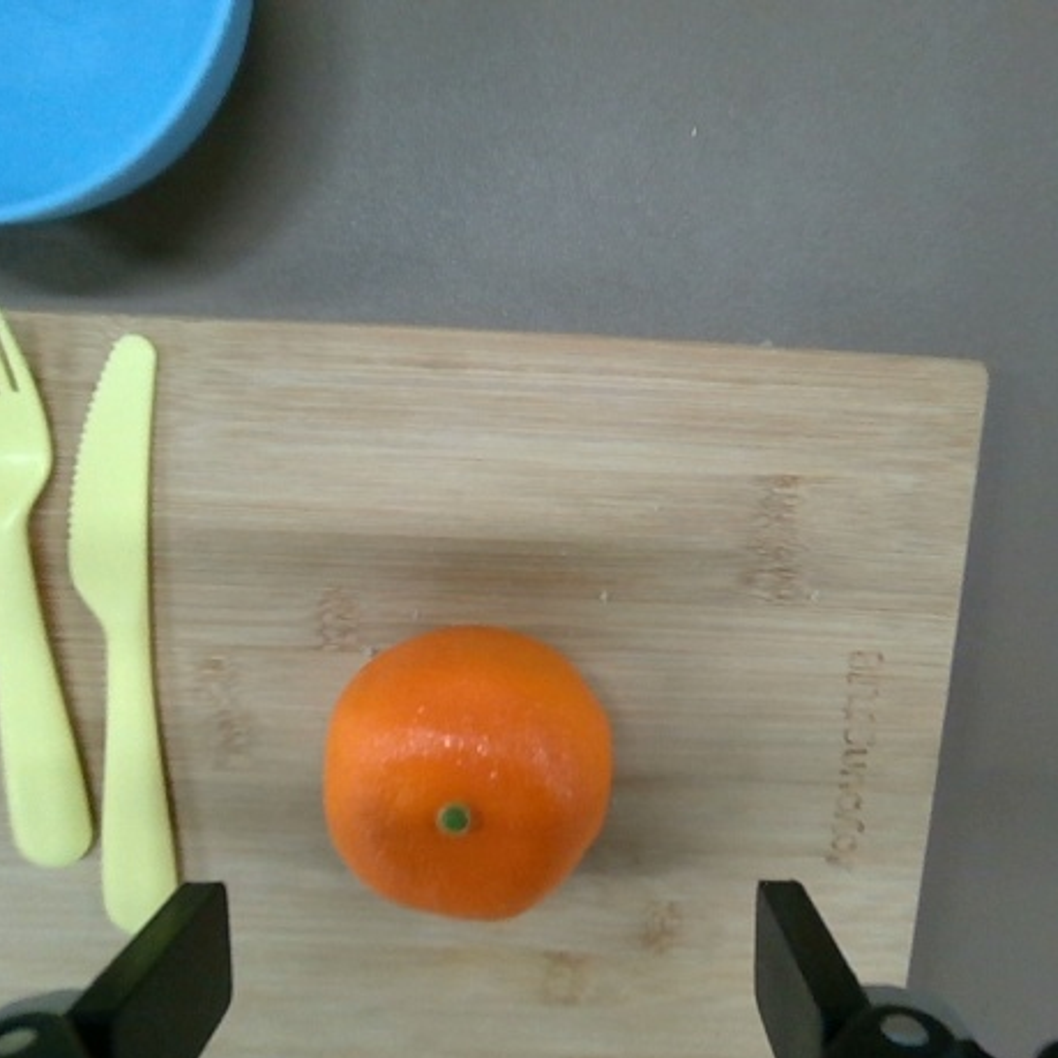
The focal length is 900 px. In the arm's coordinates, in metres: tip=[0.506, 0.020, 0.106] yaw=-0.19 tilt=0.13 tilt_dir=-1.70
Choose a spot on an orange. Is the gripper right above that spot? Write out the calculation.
Orange: at (466, 773)
Where the gripper would land: (505, 796)
Gap right in the image ≈ -0.008 m
Gap up in the image ≈ 0.006 m
Image right, in the arm's axes = (cos(yaw), sin(yaw)) = (cos(-0.19), sin(-0.19)) = (0.982, -0.189)
Image up, in the arm's axes = (-sin(yaw), cos(yaw)) = (0.189, 0.982)
Move = gap right * image right + gap up * image up = -0.008 * (0.982, -0.189) + 0.006 * (0.189, 0.982) = (-0.007, 0.007) m
Goal = tip + move = (0.506, 0.020) + (-0.007, 0.007) = (0.499, 0.027) m
Distance to move = sqrt((-0.007)^2 + 0.007^2) = 0.010 m
Lined up (within 0.02 m)? 0.010 < 0.02, so yes
